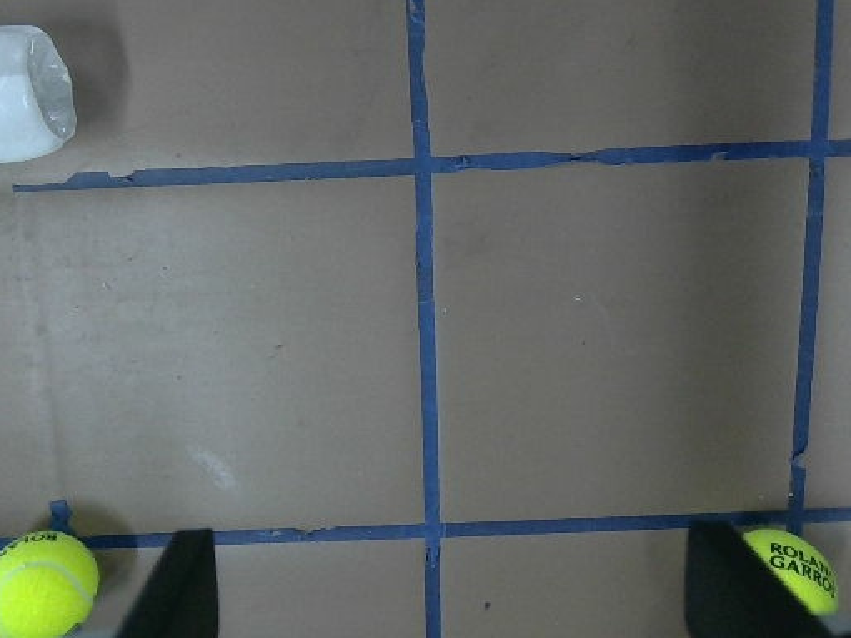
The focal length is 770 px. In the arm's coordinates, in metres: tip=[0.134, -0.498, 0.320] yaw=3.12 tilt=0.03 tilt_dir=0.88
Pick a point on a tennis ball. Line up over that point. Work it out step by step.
Tennis ball: pixel (39, 585)
Spot straight below the gripper: (419, 298)
Gap right in the picture ≈ -0.227 m
Gap up in the picture ≈ -0.160 m
Picture right, in the arm's axes = (cos(yaw), sin(yaw)) = (cos(3.12), sin(3.12)) = (-1.000, 0.022)
Picture up, in the arm's axes = (-sin(yaw), cos(yaw)) = (-0.022, -1.000)
Move = gap right × picture right + gap up × picture up = -0.227 × (-1.000, 0.022) + (-0.160) × (-0.022, -1.000) = (0.231, 0.155) m
Goal = tip + move = (0.134, -0.498) + (0.231, 0.155) = (0.365, -0.343) m
Distance to move = √(0.231² + 0.155²) = 0.278 m
Lined up before moving (within 0.02 m)? 0.278 ≥ 0.02, so no
